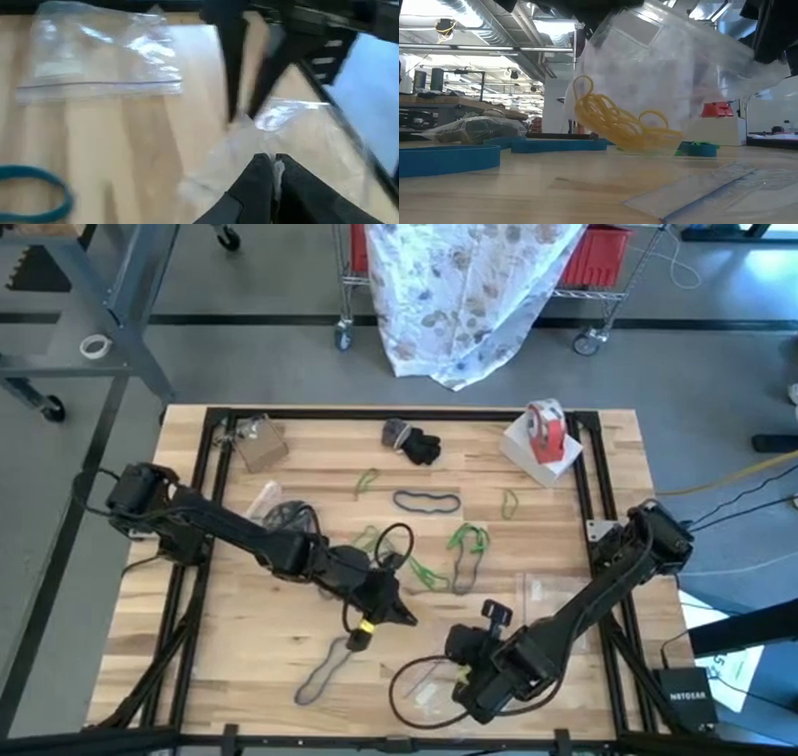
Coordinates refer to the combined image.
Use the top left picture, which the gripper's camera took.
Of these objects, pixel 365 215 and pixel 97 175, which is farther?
pixel 97 175

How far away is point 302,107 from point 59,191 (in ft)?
0.840

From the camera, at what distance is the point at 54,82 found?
1.193ft

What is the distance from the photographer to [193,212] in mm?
272

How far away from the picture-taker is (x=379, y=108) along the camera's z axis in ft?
4.173

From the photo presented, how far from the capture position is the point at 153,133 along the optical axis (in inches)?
12.93

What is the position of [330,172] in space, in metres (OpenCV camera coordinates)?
(0.131, 0.061, 0.306)

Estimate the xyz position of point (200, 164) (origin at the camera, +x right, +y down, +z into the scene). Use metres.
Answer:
(0.002, 0.050, 0.306)

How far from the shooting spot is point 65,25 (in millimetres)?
415

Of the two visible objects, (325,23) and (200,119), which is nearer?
(325,23)

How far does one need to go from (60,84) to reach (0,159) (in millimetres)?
100

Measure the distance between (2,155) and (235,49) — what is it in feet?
0.748

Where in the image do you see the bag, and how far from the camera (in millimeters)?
(259, 144), 328 millimeters

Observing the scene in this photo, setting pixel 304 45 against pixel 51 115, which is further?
pixel 51 115

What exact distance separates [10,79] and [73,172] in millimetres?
143

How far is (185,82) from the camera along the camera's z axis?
15.23 inches

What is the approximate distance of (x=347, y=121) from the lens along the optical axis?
1.136 feet

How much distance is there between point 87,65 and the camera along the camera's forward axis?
38.4 cm
